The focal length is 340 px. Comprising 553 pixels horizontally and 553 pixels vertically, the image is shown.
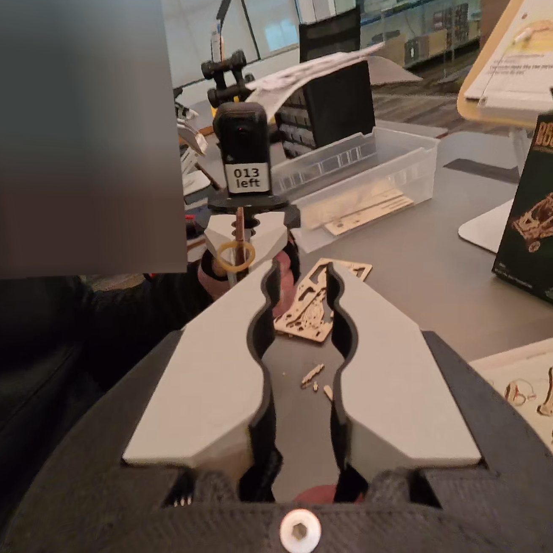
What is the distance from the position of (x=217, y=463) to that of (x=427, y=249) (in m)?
0.508

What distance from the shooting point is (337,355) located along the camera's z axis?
394mm

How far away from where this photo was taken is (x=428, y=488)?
0.056 meters

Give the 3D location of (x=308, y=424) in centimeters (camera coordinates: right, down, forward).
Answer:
(3.5, 15.0, 33.2)

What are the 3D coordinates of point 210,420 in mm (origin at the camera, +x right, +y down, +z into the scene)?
(-13, 30, 69)

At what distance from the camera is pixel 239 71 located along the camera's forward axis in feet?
4.217

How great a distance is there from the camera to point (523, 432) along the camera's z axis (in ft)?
0.204

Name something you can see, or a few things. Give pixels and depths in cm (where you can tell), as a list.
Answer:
- grey table [448, 285]: 42.8 cm
- cut wooden sheet [311, 307]: 47.5 cm
- clear plastic tray [364, 180]

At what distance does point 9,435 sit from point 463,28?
21.311 feet

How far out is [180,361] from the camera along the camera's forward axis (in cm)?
8.5

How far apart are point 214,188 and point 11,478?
3.261ft

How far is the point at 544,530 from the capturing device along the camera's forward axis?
0.155 feet

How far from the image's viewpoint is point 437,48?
4863mm

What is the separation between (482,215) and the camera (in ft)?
1.725
